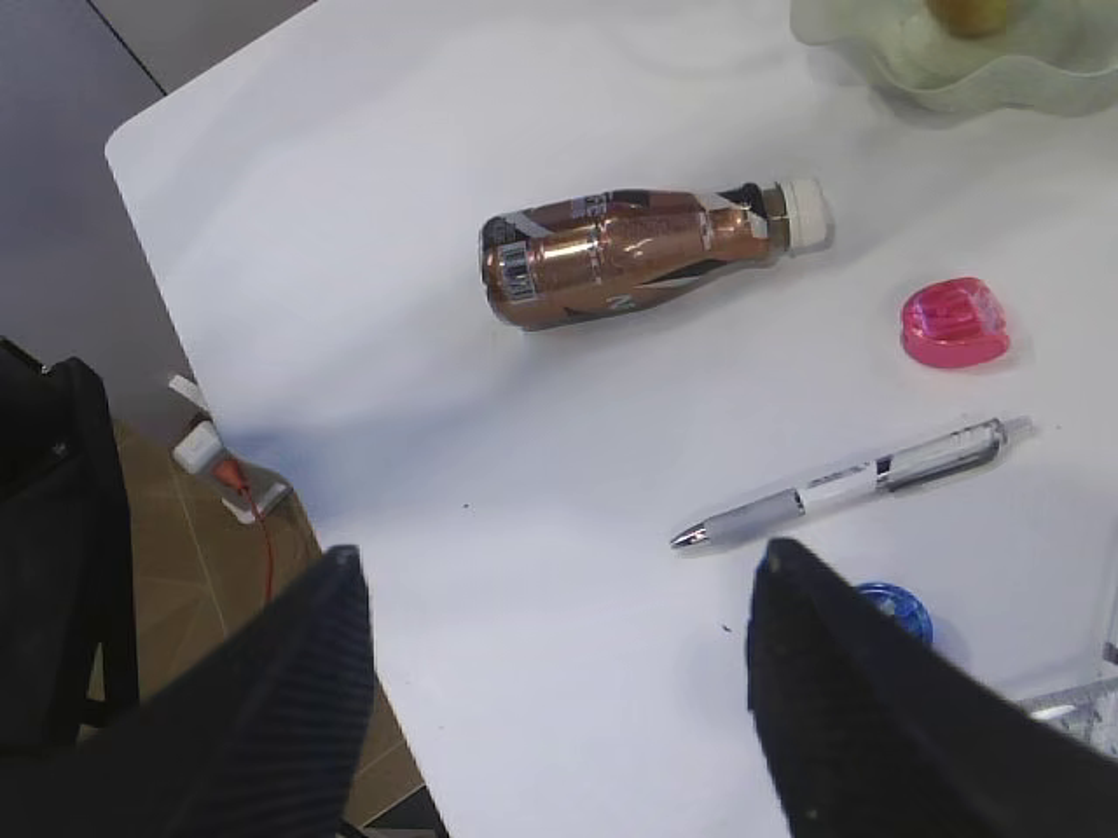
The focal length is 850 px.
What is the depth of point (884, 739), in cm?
7.6
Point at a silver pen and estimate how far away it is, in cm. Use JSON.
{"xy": [972, 446], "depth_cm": 34.0}
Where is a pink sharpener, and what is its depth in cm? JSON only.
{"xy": [952, 322], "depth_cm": 36.5}
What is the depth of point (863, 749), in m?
0.08
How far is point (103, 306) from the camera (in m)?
1.39
